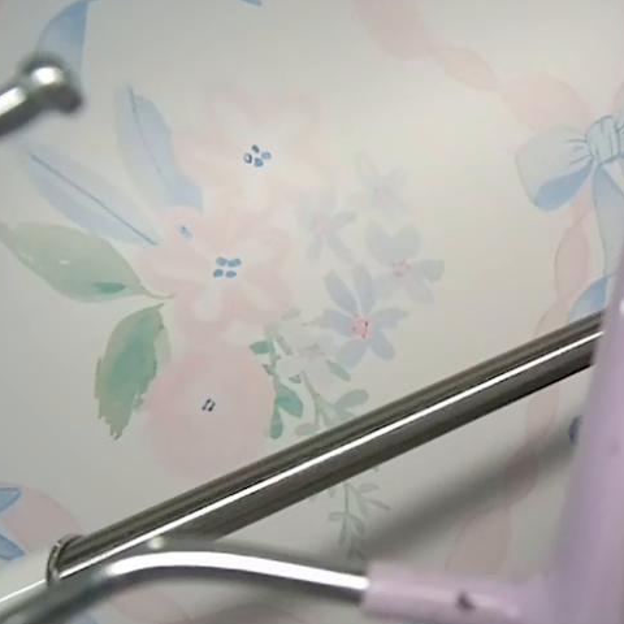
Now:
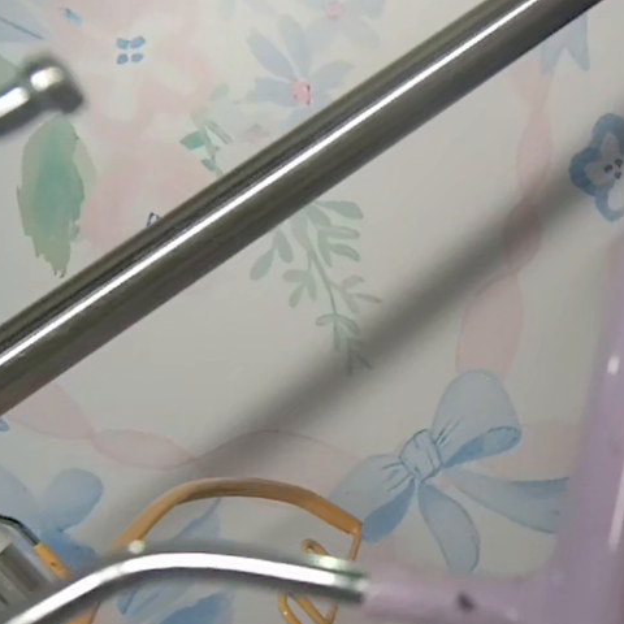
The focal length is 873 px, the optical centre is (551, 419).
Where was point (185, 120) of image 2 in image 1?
[257, 330]
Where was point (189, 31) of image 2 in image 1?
[279, 261]
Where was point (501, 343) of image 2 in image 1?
[485, 565]
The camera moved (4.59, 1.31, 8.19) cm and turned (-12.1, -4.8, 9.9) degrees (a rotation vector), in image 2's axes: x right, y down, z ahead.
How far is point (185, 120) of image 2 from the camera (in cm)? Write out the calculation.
In image 1: (257, 330)
Lens distortion: small, but non-square pixels can throw off triangulation
Depth by eye ≈ 52.3 cm
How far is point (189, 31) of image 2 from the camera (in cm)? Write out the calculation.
In image 1: (279, 261)
Lens distortion: small, but non-square pixels can throw off triangulation
Depth by eye ≈ 51.2 cm
